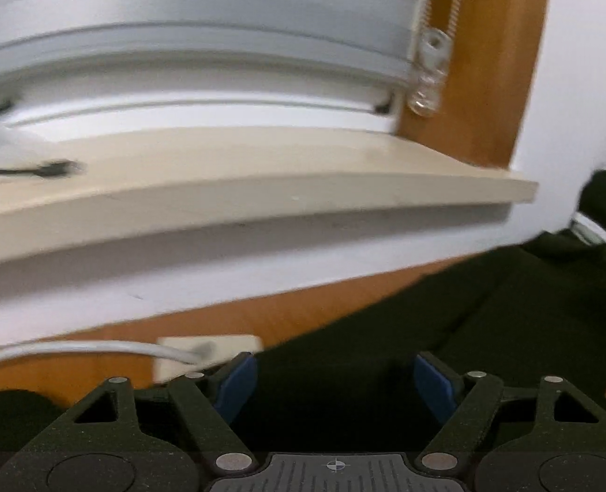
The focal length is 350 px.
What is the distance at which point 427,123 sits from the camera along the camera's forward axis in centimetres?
33.8

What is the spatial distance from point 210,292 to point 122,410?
182 millimetres

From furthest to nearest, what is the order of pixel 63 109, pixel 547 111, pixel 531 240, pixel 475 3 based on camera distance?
pixel 531 240 > pixel 547 111 > pixel 475 3 > pixel 63 109

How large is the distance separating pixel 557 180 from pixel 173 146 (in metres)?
0.54

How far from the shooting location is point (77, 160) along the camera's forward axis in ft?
0.57

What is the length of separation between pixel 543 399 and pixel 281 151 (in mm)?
208

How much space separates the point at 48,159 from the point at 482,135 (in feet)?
1.18

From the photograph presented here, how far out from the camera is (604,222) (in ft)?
1.58

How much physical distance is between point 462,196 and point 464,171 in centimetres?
2.4

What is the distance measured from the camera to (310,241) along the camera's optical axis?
0.28 meters

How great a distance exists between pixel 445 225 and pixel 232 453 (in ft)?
1.11

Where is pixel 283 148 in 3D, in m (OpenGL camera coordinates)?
(-0.014, 0.069, -0.244)

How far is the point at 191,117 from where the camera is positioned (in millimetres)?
276

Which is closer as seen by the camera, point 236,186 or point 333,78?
point 236,186

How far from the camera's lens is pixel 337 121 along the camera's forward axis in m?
0.35

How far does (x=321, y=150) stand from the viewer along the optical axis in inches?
9.91

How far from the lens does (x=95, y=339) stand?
207 mm

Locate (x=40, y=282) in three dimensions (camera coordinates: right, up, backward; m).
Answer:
(-0.173, -0.019, -0.184)

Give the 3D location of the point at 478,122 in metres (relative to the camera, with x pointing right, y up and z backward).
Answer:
(0.162, 0.120, -0.292)

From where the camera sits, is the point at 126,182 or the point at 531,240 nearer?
the point at 126,182

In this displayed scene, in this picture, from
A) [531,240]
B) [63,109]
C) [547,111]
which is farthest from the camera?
[531,240]

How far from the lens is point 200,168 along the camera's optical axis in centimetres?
18.4

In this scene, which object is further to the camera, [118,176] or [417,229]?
[417,229]
